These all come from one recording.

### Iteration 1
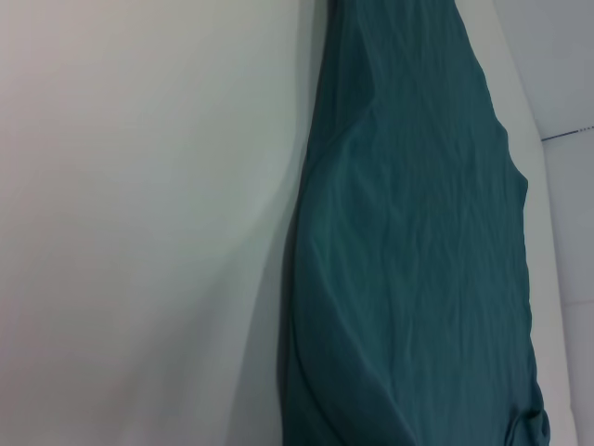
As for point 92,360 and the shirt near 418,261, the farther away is the shirt near 418,261.
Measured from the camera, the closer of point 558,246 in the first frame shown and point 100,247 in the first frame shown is point 100,247 in the first frame shown.

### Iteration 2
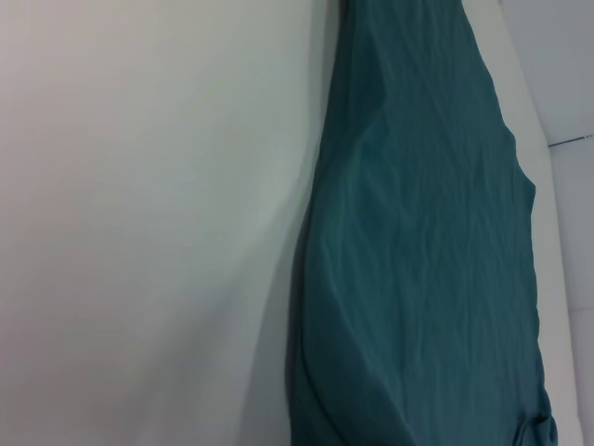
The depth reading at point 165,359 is 0.175 meters.
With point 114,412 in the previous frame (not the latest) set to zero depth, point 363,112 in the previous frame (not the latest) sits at 0.139 meters.
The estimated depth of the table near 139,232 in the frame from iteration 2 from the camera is 0.176 meters.

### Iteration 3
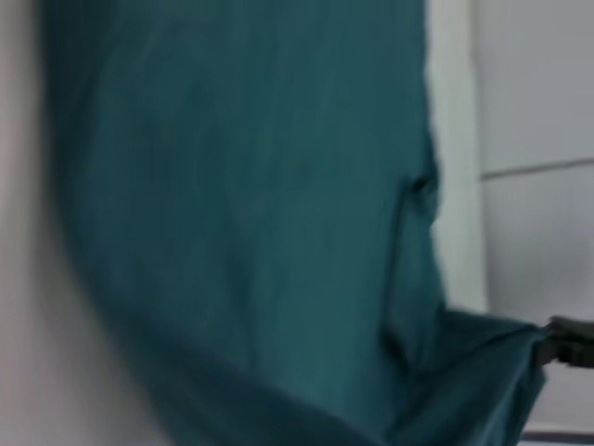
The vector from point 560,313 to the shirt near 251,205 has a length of 0.681 meters.
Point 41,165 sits 0.190 meters from the camera.
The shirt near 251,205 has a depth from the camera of 0.296 meters.
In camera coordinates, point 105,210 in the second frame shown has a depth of 0.166 meters.
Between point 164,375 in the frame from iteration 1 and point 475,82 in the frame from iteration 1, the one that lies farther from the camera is point 475,82 in the frame from iteration 1.
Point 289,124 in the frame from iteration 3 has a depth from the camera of 0.338 meters.
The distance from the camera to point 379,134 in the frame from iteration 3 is 0.474 meters.
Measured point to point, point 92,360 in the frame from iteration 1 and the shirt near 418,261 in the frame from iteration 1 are 0.281 meters apart.
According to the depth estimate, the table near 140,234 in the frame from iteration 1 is 0.181 meters from the camera.
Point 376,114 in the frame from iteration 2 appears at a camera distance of 0.302 meters.
